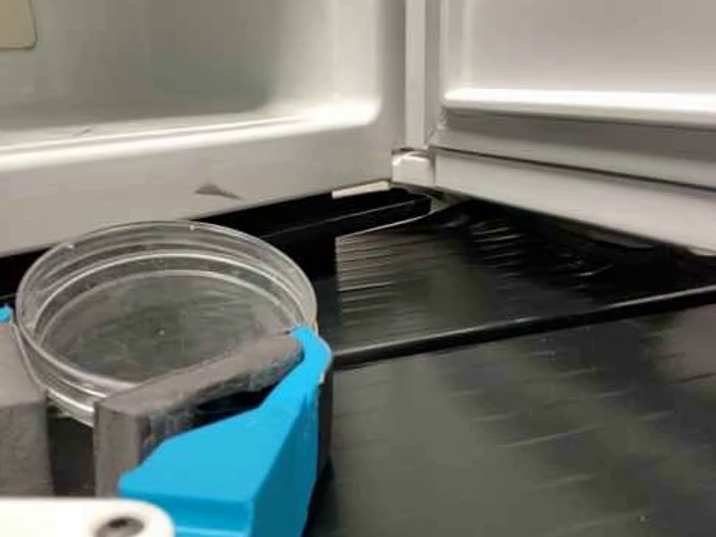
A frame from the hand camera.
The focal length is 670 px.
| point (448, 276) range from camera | 315 millimeters |
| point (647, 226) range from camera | 232 millimeters |
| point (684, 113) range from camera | 205 millimeters |
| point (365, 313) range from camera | 276 millimeters |
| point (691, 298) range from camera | 276 millimeters |
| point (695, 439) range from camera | 179 millimeters |
